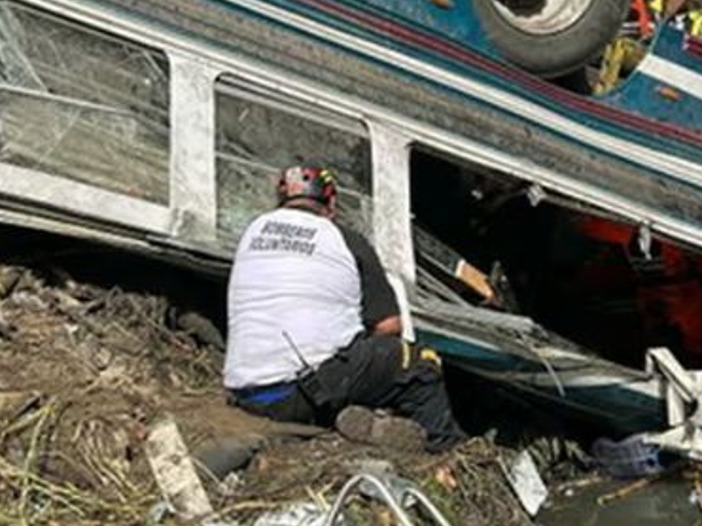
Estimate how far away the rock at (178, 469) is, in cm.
410.5
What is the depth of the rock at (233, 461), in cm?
430.1
